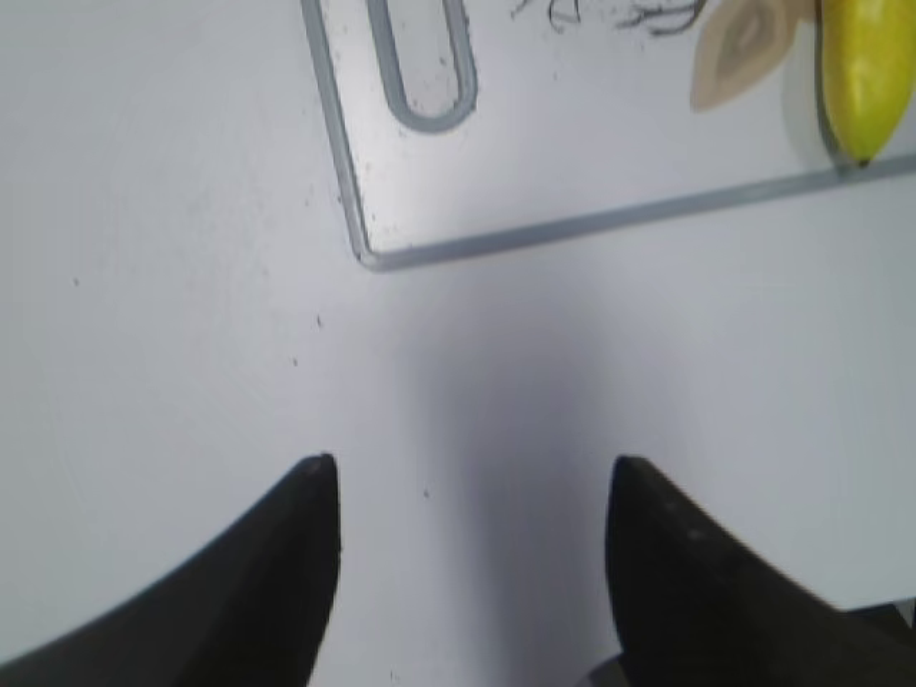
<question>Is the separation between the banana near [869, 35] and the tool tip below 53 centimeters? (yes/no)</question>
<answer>yes</answer>
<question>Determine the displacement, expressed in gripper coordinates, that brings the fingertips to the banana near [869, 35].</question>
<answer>right by 15.4 centimeters, up by 8.1 centimeters, forward by 19.4 centimeters</answer>
